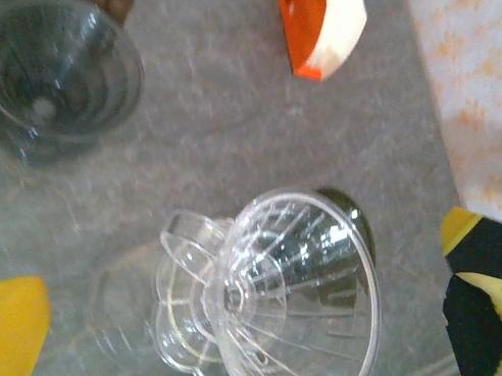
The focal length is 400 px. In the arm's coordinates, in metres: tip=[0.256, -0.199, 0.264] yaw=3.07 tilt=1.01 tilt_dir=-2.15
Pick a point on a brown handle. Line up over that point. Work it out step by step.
Brown handle: at (116, 3)
Where the gripper would land: (33, 304)
Gap right in the picture ~ 0.004 m
Gap up in the picture ~ 0.203 m
Picture right, in the arm's axes = (cos(yaw), sin(yaw)) = (cos(3.07), sin(3.07)) = (-0.997, 0.072)
Picture up, in the arm's axes = (-sin(yaw), cos(yaw)) = (-0.072, -0.997)
Move = gap right * picture right + gap up * picture up = 0.004 * (-0.997, 0.072) + 0.203 * (-0.072, -0.997) = (-0.019, -0.202) m
Goal = tip + move = (0.256, -0.199) + (-0.019, -0.202) = (0.237, -0.401) m
Length of the move = sqrt((-0.019)**2 + (-0.202)**2) = 0.203 m
Lined up before moving (within 0.02 m)? 0.203 >= 0.02, so no
